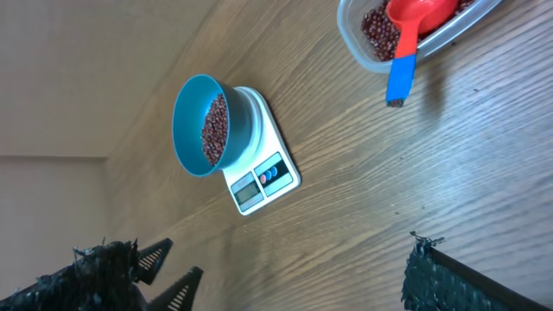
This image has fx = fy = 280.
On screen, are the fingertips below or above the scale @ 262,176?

In the image, the fingertips are below the scale @ 262,176.

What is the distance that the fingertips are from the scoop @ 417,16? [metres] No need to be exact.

Looks like 0.28 m.

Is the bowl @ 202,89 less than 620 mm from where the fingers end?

yes

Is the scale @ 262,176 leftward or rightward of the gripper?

Left, judging by the image.

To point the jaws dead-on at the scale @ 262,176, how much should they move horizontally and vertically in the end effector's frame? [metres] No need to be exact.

Move the gripper 0.02 m left and 0.16 m down.

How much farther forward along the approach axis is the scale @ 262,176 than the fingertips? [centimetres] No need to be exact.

The scale @ 262,176 is 35 cm ahead.

